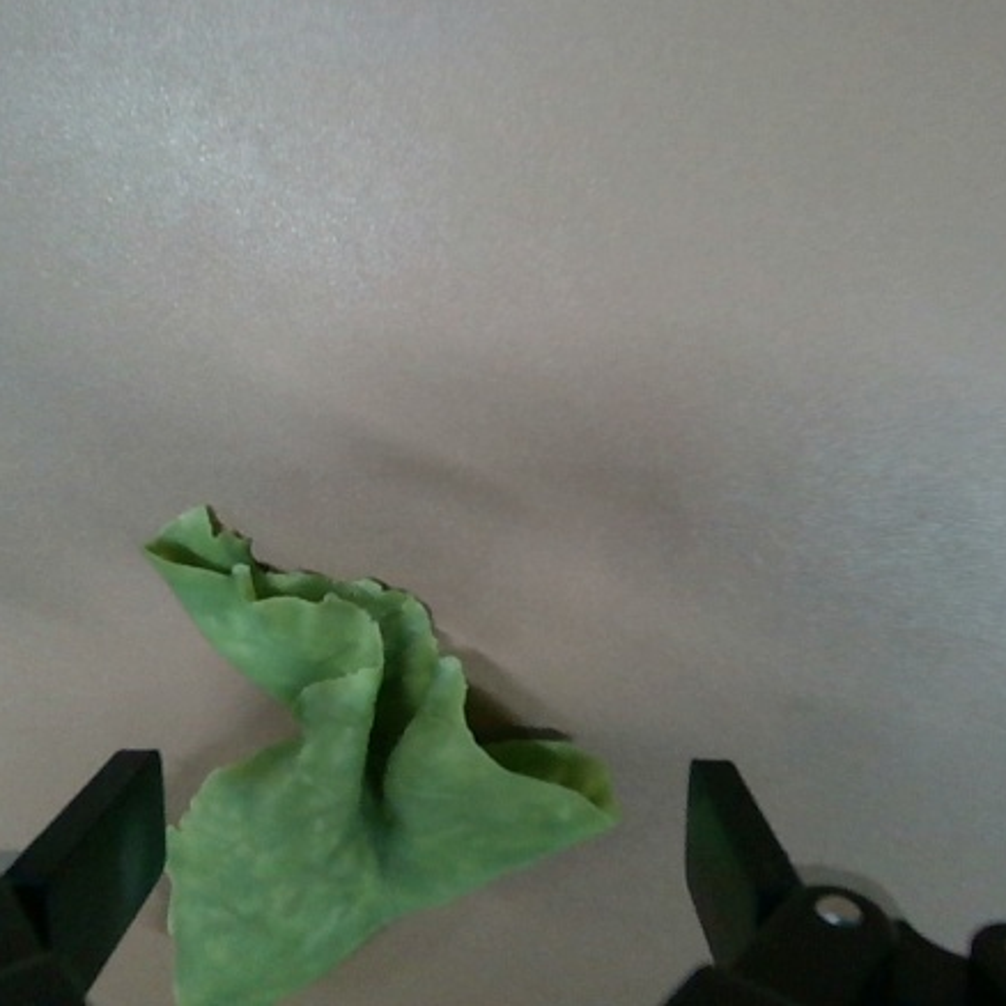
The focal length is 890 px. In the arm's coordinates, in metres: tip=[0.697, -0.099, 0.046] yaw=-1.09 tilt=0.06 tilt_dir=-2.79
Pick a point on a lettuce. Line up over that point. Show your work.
Lettuce: at (361, 788)
Spot straight below the gripper: (434, 742)
Offset right in the picture ≈ -0.018 m
Offset up in the picture ≈ -0.017 m
Picture right, in the arm's axes = (cos(yaw), sin(yaw)) = (cos(-1.09), sin(-1.09)) = (0.462, -0.887)
Picture up, in the arm's axes = (-sin(yaw), cos(yaw)) = (0.887, 0.462)
Move = offset right · picture right + offset up · picture up = -0.018 · (0.462, -0.887) + (-0.017) · (0.887, 0.462) = (-0.023, 0.008) m
New position = tip + move = (0.697, -0.099) + (-0.023, 0.008) = (0.674, -0.091) m
Length of the move = √((-0.023)² + 0.008²) = 0.024 m
Lined up already (within 0.02 m)? 0.024 ≥ 0.02, so no
